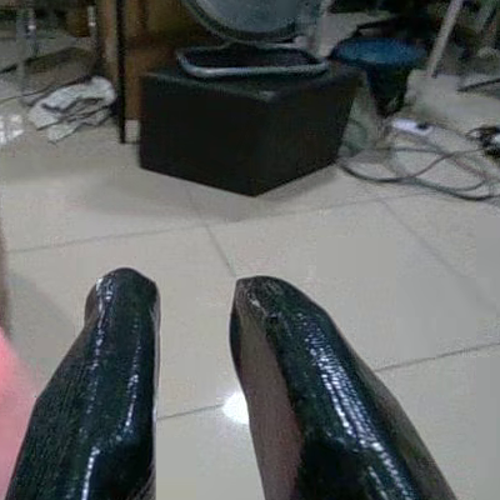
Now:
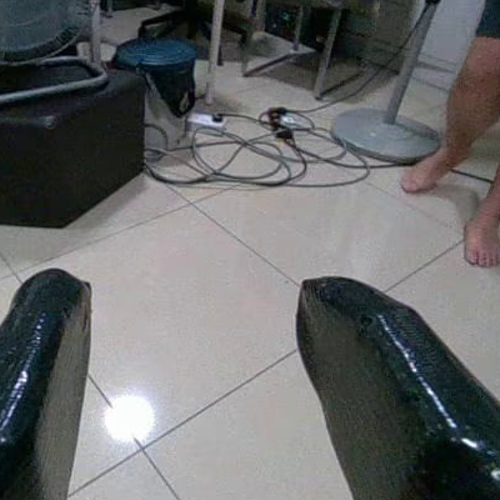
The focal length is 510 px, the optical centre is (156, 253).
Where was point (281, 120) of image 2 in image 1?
[494, 139]
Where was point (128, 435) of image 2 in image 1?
hidden
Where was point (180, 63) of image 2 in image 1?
[399, 63]
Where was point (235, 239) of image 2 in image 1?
[419, 240]
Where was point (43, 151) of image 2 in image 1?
[254, 123]
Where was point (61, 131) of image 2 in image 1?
[275, 108]
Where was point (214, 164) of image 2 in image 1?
[410, 168]
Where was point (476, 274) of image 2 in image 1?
out of view
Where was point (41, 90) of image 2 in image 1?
[265, 69]
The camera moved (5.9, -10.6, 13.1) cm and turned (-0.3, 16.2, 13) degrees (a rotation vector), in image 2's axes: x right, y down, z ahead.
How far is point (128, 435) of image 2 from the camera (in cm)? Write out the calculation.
Match in image 1: hidden, so can't triangulate
Estimated depth ≈ 84.7 cm
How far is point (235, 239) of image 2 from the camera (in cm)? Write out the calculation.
Match in image 1: (419, 240)
Lens distortion: small
With the camera's turn undone = (419, 240) rotated by (0.3, -16.2, -13) degrees = (248, 201)
Disparity in y = 201 − 239 = -38 px
Pixels from centre = 201 − 253 = -52 px
Depth = (focal length × move down − pixels from centre × move ahead) / disparity = (510 × (-10.6) − (-52) × 13.1) / (-38) = (-5406 − (-681.2)) / (-38) = -4724.8 / (-38) = 124.3 cm
